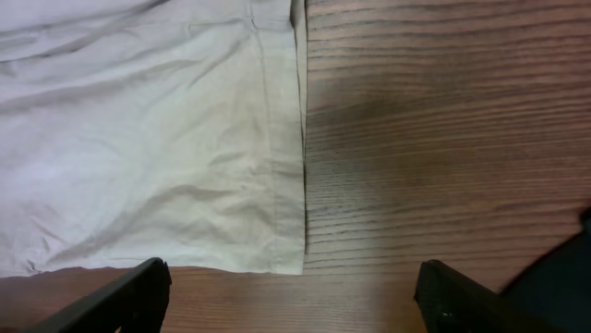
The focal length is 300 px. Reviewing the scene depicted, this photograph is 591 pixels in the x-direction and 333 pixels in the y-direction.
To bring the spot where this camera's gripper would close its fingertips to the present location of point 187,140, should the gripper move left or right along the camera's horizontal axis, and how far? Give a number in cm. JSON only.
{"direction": "left", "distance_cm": 9.6}

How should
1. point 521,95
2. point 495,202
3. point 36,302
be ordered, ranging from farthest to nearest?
1. point 36,302
2. point 495,202
3. point 521,95

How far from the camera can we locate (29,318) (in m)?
0.417

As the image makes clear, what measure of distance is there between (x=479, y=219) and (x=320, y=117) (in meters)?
0.159

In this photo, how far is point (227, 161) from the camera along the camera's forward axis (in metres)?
0.274

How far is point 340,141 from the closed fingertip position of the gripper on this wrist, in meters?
0.168

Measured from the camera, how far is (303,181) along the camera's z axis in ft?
0.877

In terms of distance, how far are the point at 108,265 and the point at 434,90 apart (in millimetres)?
386

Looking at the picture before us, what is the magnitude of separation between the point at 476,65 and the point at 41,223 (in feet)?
1.531

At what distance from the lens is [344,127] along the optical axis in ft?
0.799

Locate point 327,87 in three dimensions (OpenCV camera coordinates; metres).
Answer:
(0.027, -0.061, 0.235)

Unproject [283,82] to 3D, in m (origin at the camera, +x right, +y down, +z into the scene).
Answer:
(-0.007, -0.066, 0.240)

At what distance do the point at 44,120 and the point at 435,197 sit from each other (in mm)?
376

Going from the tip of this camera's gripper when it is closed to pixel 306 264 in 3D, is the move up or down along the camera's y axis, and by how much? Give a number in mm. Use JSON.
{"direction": "down", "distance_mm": 64}

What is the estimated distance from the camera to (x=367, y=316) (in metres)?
0.309

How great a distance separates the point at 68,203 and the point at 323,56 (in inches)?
12.34

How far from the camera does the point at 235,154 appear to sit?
0.886 feet

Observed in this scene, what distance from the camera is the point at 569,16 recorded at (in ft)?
0.630

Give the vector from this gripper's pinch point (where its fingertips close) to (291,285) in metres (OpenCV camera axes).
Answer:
(-0.001, 0.090, 0.217)

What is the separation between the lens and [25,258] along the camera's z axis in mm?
373

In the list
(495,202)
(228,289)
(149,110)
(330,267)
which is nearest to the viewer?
(495,202)

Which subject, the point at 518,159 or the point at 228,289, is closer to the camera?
the point at 518,159

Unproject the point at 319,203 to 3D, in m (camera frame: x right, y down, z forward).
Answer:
(0.025, 0.035, 0.272)

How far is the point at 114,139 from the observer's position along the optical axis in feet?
0.943

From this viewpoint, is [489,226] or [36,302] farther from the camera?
[36,302]

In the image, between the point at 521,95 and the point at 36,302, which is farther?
the point at 36,302

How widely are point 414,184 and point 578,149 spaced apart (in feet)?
0.382
